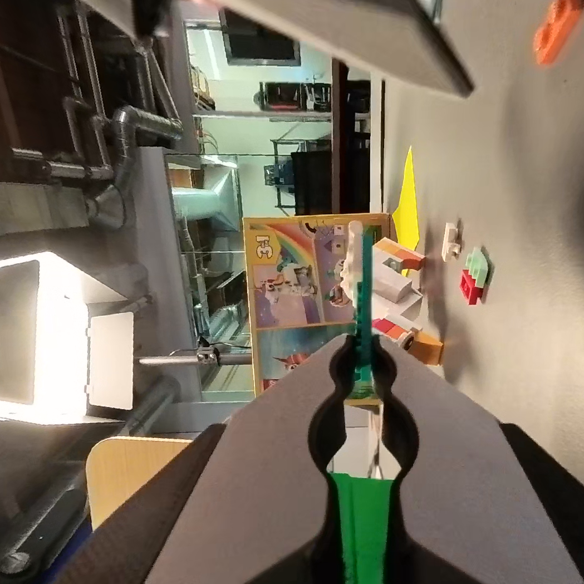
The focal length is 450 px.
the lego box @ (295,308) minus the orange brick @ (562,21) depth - 34.9 centimetres
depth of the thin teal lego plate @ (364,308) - 14.1 centimetres
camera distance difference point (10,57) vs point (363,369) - 436.6 centimetres
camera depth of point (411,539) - 6.3 centimetres
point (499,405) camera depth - 14.7 centimetres
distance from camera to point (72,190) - 432.3 centimetres
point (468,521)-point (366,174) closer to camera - Point (468,521)
